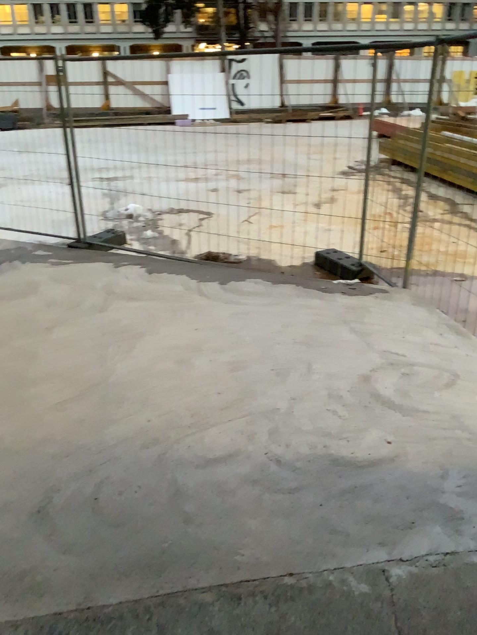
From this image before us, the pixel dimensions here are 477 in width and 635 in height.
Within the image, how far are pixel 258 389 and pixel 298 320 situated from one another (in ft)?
3.15

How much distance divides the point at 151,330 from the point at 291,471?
1688 millimetres

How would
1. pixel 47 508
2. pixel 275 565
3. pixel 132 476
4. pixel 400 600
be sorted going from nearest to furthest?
pixel 400 600 < pixel 275 565 < pixel 47 508 < pixel 132 476

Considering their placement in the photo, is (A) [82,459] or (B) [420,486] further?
(A) [82,459]

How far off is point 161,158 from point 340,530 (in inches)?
150

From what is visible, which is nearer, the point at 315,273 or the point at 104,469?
the point at 104,469

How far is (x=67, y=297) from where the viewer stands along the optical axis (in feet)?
13.5

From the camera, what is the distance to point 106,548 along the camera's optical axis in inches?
67.1

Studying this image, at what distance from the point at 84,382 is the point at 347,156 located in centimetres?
251

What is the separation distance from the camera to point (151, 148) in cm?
477

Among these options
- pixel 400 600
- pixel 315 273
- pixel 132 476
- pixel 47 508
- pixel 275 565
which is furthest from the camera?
pixel 315 273

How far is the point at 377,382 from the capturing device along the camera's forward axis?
2688mm

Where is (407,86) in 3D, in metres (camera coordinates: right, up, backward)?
(1.13, 1.49, -3.51)

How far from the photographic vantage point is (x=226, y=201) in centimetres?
460

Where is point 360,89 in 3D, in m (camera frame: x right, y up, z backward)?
(0.87, 1.58, -3.75)

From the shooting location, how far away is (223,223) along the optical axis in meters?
4.70

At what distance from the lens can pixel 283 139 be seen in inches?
163

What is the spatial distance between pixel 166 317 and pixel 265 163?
5.17ft

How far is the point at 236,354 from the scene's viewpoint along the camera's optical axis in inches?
120

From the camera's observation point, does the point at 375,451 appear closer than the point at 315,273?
Yes

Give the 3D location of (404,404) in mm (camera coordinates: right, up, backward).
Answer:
(788, -442, -2479)

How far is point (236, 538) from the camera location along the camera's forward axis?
5.68 ft

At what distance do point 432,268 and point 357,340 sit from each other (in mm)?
937
